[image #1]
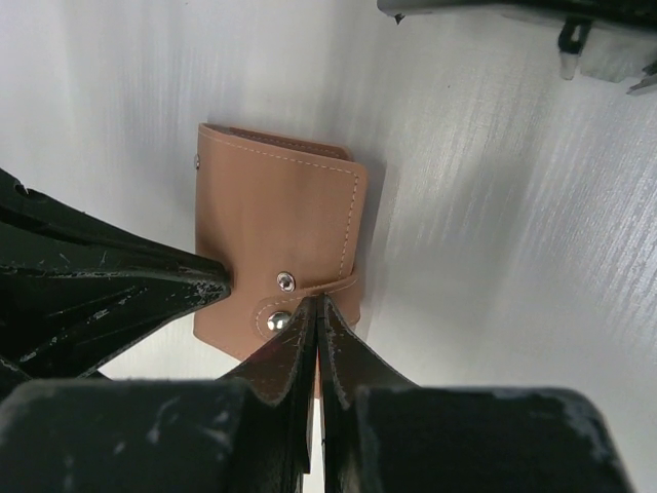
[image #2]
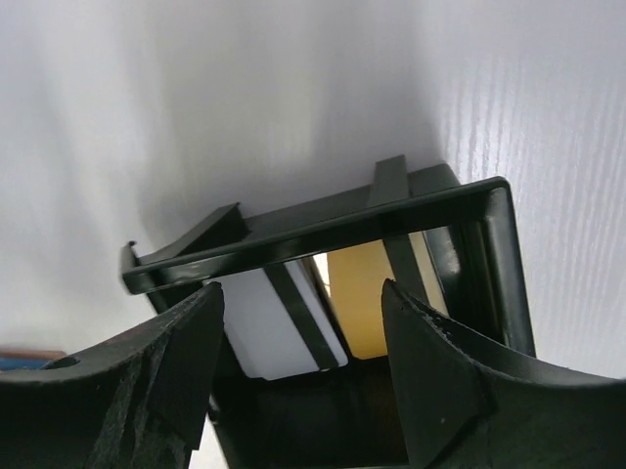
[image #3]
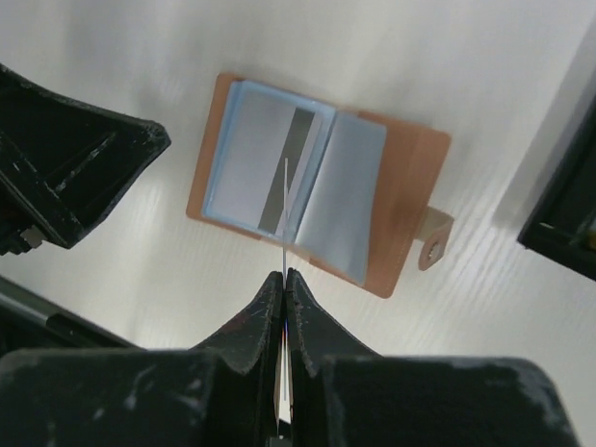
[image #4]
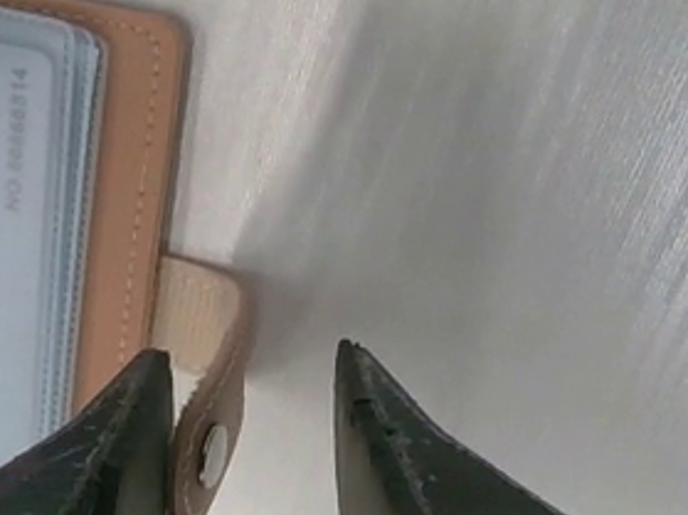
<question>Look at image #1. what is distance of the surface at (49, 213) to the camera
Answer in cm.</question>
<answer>13.7</answer>
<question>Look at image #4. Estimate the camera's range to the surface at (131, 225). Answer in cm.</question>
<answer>16.7</answer>
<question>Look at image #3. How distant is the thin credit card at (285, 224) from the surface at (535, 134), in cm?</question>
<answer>16.6</answer>
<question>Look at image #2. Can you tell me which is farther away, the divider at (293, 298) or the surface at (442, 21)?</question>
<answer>divider at (293, 298)</answer>
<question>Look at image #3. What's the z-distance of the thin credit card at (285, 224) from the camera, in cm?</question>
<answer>26.4</answer>
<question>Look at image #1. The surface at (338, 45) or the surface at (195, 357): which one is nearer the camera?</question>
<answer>surface at (338, 45)</answer>
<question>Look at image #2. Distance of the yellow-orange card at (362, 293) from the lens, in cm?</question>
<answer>19.7</answer>
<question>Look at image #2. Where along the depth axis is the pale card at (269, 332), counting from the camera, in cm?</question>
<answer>21.7</answer>
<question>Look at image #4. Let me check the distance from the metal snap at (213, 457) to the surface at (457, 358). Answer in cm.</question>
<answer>4.5</answer>
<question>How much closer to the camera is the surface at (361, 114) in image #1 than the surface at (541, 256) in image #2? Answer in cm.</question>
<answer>4.9</answer>
